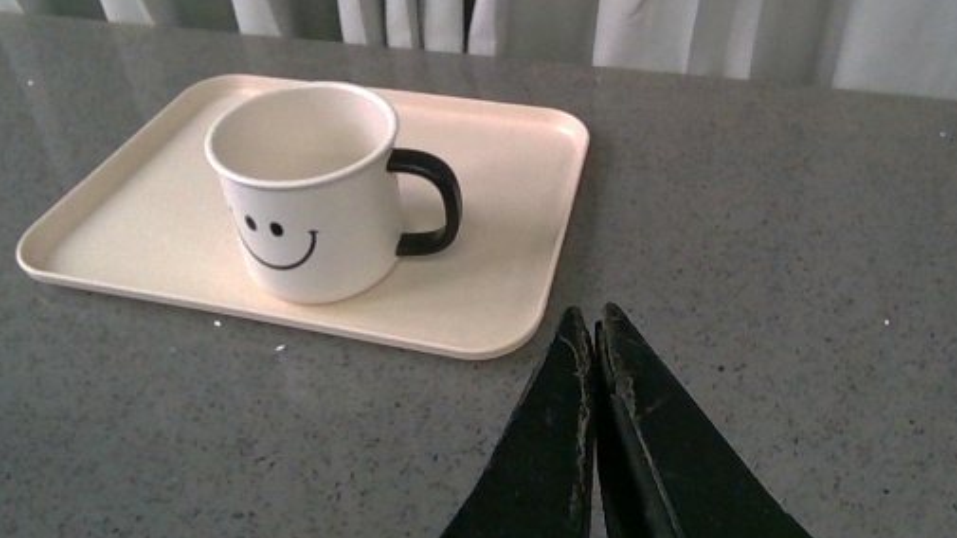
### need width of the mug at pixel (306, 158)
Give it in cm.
9.7 cm

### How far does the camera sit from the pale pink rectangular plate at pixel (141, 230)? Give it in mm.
451 mm

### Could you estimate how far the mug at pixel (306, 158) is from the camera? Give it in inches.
17.1 in

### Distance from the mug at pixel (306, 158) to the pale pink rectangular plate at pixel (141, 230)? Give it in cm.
11.4 cm

